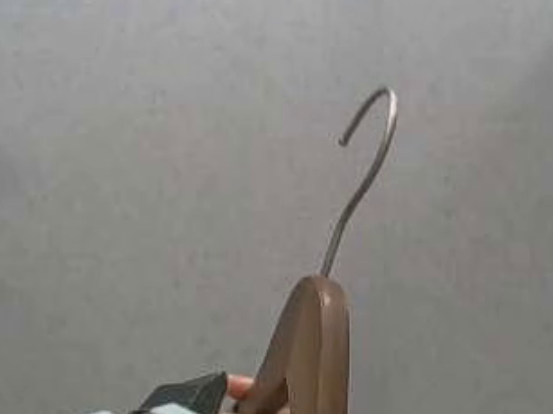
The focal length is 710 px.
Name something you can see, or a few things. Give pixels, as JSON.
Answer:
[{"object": "brown wooden hanger", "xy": [308, 366]}]

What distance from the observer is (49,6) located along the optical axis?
177.4cm

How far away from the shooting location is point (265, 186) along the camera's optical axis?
1728 millimetres

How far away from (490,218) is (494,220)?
1.0cm

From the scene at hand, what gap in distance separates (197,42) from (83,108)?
12.47 inches

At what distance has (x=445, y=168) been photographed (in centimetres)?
177.3

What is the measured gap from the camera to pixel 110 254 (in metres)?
1.669

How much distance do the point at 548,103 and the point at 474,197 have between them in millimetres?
345

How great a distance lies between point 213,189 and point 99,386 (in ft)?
1.683

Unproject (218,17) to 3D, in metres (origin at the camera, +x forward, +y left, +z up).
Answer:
(1.803, 0.139, 0.475)

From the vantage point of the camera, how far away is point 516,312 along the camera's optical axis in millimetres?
1715

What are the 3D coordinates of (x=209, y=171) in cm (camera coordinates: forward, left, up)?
(172.5, 15.4, 8.3)

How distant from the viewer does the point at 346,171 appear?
5.722 feet

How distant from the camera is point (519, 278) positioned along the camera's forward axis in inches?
68.20

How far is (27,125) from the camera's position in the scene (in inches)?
67.46
